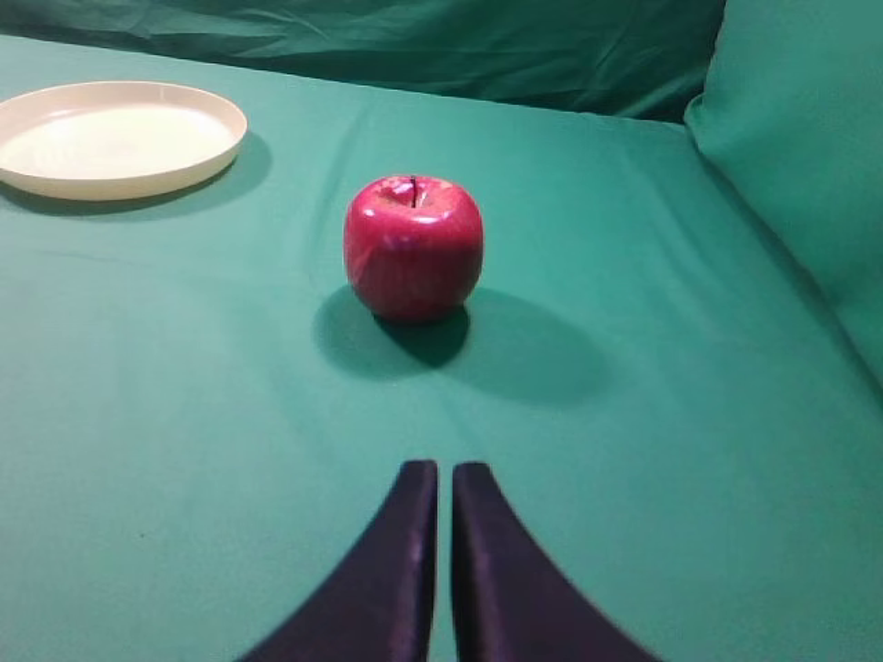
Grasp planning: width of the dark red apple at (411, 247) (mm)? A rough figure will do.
71 mm.
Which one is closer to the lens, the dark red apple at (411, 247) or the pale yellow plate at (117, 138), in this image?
The dark red apple.
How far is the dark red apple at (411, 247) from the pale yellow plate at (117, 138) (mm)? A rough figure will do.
310 mm.
